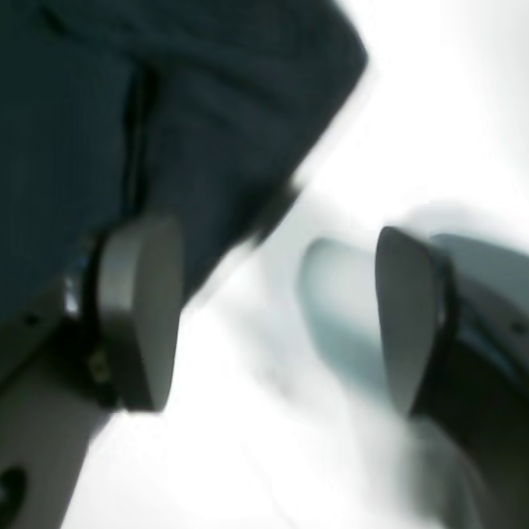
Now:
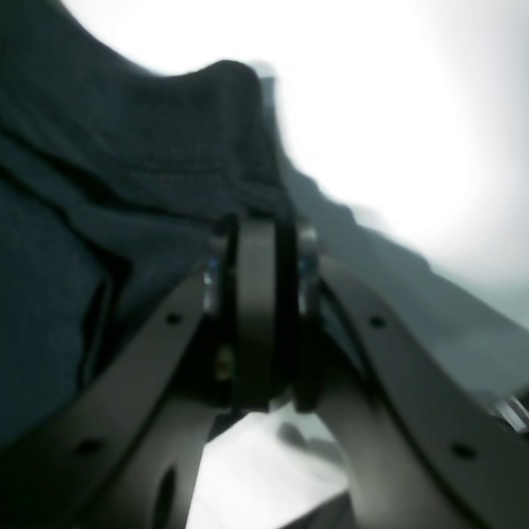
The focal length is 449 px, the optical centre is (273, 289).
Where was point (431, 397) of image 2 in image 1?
on the gripper
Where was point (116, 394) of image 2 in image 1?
on the gripper
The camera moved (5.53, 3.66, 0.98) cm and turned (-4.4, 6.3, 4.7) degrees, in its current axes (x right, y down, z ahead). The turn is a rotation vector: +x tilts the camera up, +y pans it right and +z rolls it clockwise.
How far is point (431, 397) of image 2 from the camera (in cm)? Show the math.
Same point in image 1: it moves with the camera, so can't triangulate
Depth ≈ 6.7 cm
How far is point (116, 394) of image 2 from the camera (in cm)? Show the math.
Same point in image 1: it moves with the camera, so can't triangulate
Depth ≈ 6.7 cm
